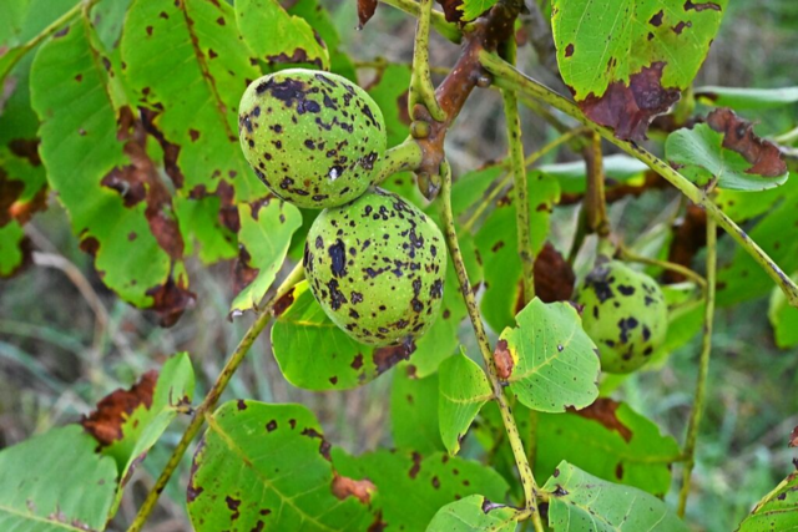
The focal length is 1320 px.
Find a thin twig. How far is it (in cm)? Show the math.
Pixel: (701, 365)
Endpoints: (683, 515), (713, 221)
Apparent size = √((713 - 683)² + (515 - 221)²) = 296 px
Physical size ≈ 10.6 cm
Distance = focal length × physical size / apparent size = 1320 × 10.6 / 296 = 47.3 cm
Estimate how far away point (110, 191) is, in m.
0.488
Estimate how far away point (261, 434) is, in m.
0.440
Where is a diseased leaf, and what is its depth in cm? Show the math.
Pixel: (106, 178)
Endpoints: (49, 41), (168, 323)
Apparent size = √((168 - 49)² + (323 - 41)²) = 306 px
Physical size ≈ 11.3 cm
Distance = focal length × physical size / apparent size = 1320 × 11.3 / 306 = 48.7 cm
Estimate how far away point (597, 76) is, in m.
0.388
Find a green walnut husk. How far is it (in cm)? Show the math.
Pixel: (377, 268)
Endpoints: (349, 203), (410, 342)
Apparent size = √((410 - 349)² + (342 - 203)²) = 152 px
Physical size ≈ 4.3 cm
Distance = focal length × physical size / apparent size = 1320 × 4.3 / 152 = 37.3 cm
